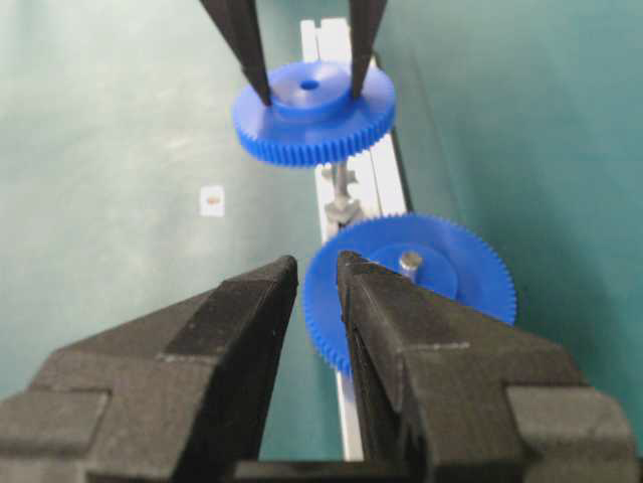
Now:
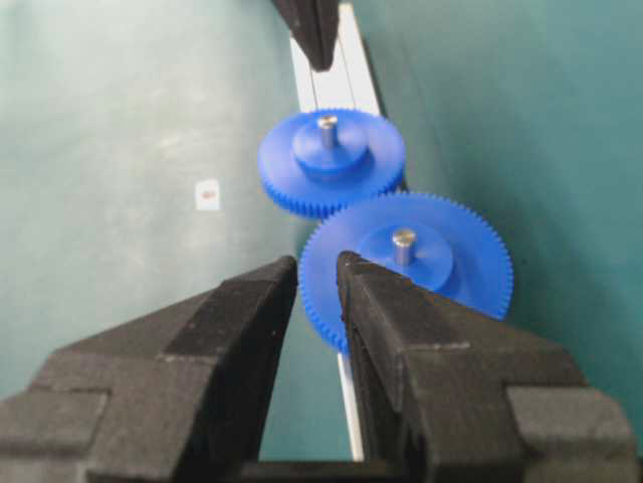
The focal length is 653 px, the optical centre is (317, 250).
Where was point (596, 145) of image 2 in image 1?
[600, 175]
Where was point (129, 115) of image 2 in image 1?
[136, 114]
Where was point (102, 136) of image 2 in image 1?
[109, 134]
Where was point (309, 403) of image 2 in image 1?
[306, 417]
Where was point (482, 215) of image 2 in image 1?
[488, 241]
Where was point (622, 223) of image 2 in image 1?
[623, 256]
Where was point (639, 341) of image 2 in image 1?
[635, 375]
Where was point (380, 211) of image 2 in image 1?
[387, 230]
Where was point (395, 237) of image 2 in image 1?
[402, 260]
